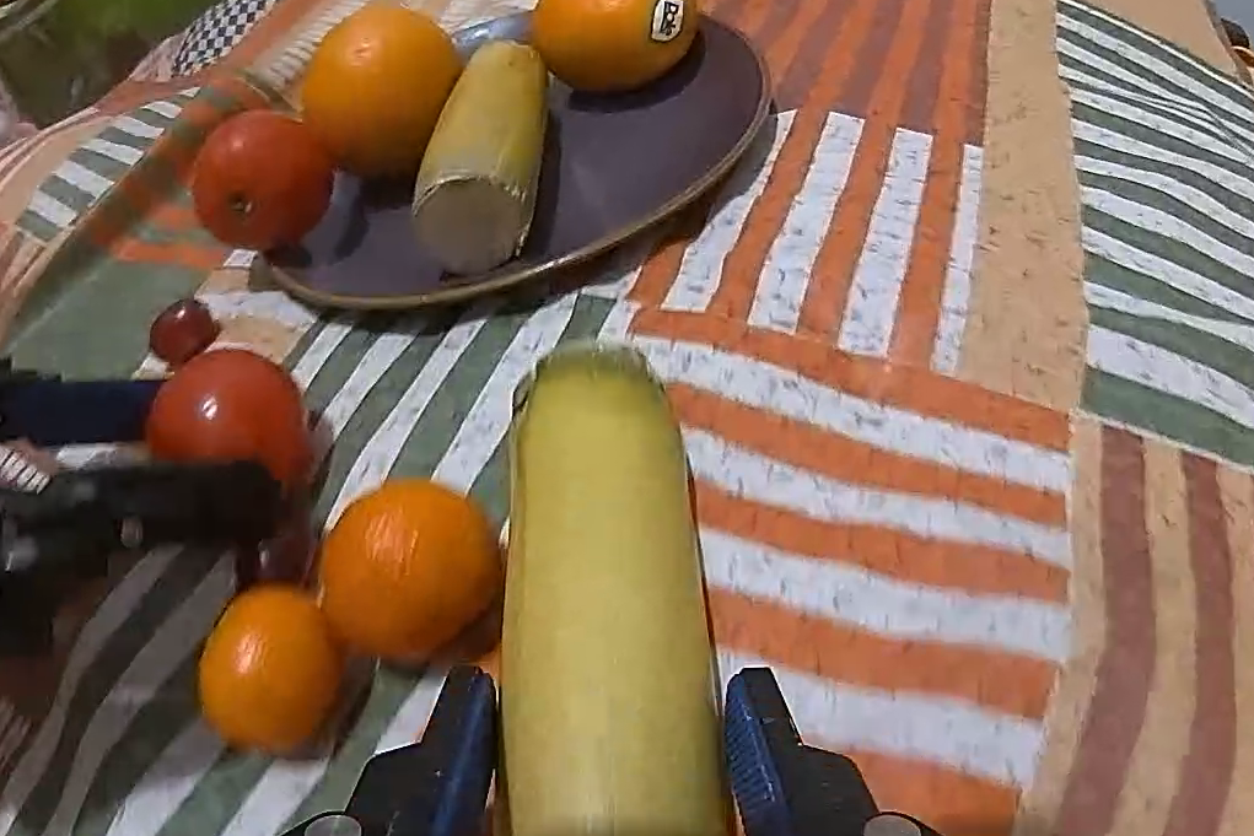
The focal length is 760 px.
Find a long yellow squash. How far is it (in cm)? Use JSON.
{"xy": [609, 788], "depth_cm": 10.5}
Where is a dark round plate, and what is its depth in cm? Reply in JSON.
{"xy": [636, 156], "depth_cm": 23.4}
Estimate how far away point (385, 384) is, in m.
0.20
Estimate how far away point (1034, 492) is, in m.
0.15
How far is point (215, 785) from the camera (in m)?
0.14
